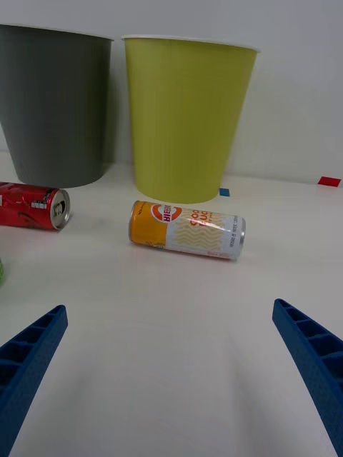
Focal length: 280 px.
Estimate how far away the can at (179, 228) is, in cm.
31.9
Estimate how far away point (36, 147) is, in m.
0.436
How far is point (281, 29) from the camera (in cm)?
46.1
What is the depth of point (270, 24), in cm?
45.8
